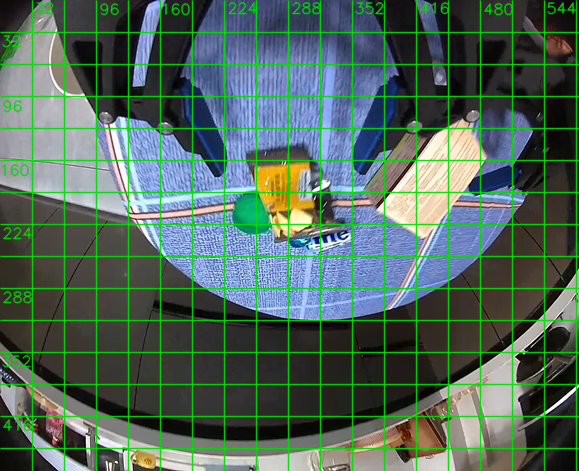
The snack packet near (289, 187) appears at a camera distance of 148 mm.
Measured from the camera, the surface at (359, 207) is 193 mm away.
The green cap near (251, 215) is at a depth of 180 mm.
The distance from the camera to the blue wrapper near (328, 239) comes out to 188 mm.
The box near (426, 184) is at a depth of 147 mm.
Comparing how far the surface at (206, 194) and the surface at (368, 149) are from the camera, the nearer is the surface at (368, 149).
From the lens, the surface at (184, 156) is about 144 mm away.
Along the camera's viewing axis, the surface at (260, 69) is 115 mm out.
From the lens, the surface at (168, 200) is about 162 mm away.
